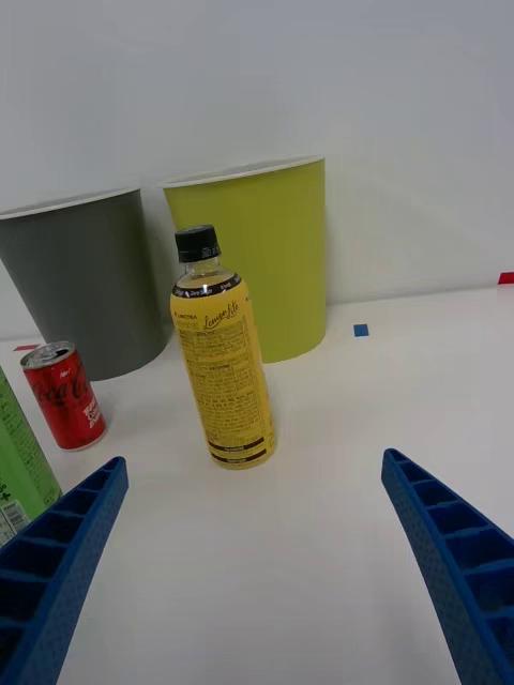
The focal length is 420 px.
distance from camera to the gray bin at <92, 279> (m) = 0.51
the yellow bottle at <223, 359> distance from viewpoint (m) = 0.33
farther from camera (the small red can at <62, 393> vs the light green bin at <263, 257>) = light green bin
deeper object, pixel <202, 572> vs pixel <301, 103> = pixel <301, 103>
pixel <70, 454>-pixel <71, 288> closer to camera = pixel <70, 454>
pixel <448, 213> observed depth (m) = 0.60
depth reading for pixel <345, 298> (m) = 0.68
